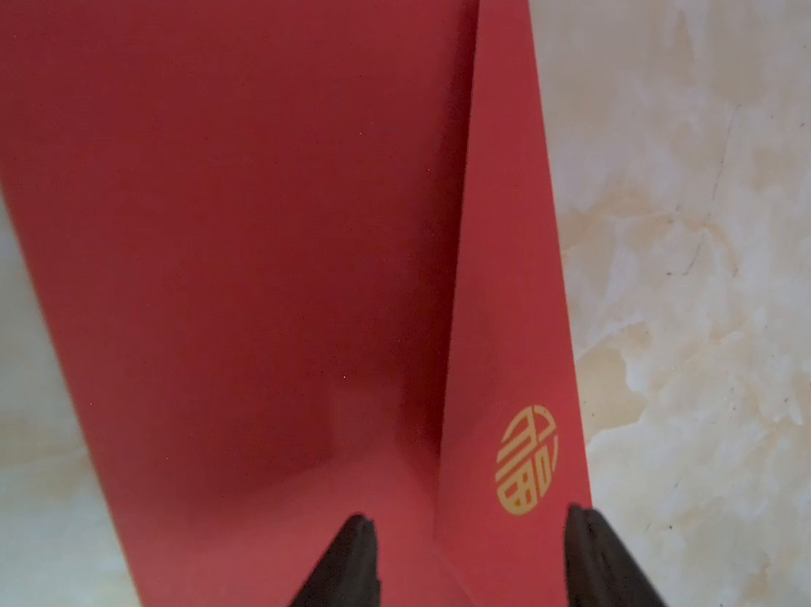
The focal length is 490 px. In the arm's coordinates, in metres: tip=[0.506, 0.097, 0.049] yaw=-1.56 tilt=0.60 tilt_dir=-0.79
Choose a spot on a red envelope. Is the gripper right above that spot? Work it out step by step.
Red envelope: pixel (268, 159)
Where the gripper would land: (418, 467)
Error right in the image ≈ -0.034 m
Error up in the image ≈ 0.069 m
Image right, in the arm's axes = (cos(yaw), sin(yaw)) = (cos(-1.56), sin(-1.56)) = (0.011, -1.000)
Image up, in the arm's axes = (-sin(yaw), cos(yaw)) = (1.000, 0.011)
Move = error right × image right + error up × image up = -0.034 × (0.011, -1.000) + 0.069 × (1.000, 0.011) = (0.069, 0.035) m
Target = tip + move = (0.506, 0.097) + (0.069, 0.035) = (0.575, 0.132) m
Distance to move = √(0.069² + 0.035²) = 0.077 m
Lined up (within 0.02 m)? 0.077 ≥ 0.02, so no
